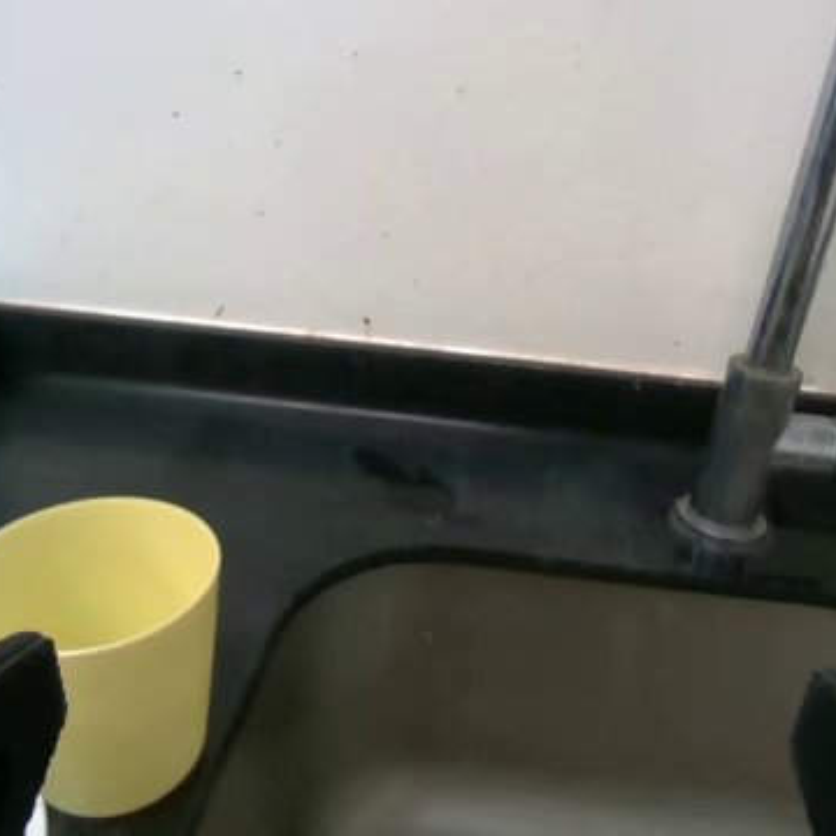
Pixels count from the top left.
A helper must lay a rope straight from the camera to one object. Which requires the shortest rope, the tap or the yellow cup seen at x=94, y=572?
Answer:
the yellow cup
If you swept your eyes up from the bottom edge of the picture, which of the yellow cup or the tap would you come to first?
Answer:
the yellow cup
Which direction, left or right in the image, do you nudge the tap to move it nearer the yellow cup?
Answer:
left
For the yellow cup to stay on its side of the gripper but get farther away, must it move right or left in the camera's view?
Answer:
left
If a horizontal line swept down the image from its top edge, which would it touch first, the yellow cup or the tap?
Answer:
the tap
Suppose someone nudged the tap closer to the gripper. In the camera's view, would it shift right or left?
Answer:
left
